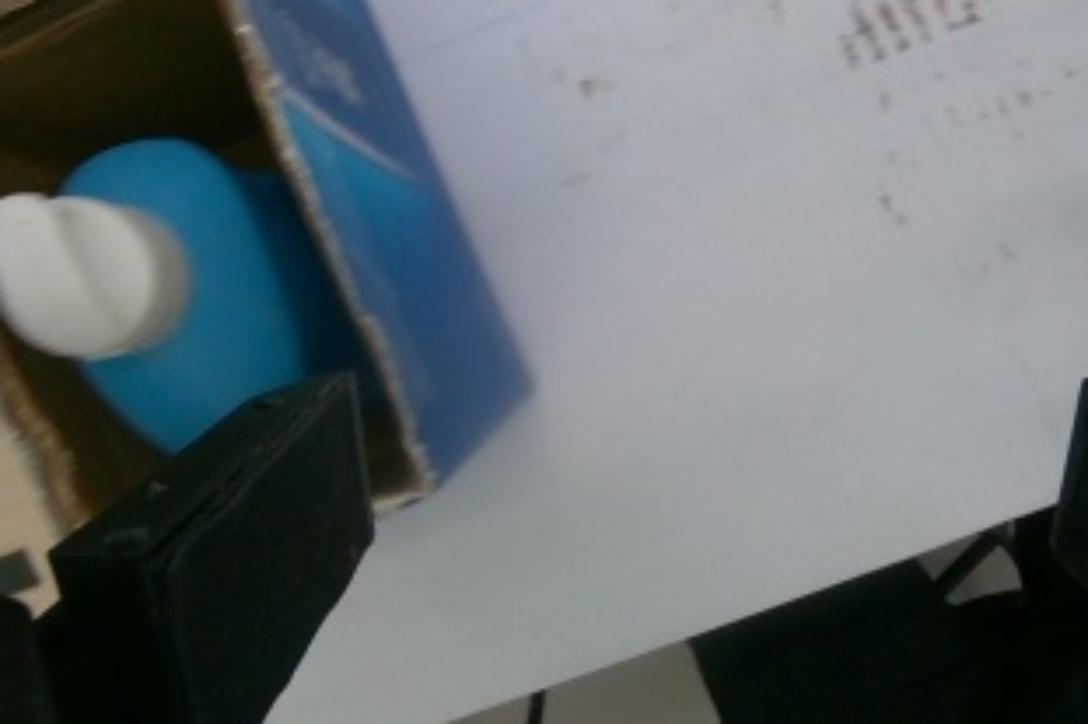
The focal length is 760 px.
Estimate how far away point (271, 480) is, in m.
0.07
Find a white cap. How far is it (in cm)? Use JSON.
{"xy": [85, 257], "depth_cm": 15.1}
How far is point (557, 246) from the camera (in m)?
0.35
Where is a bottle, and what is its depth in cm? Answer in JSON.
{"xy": [155, 271], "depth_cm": 16.0}
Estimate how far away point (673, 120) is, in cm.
34.1
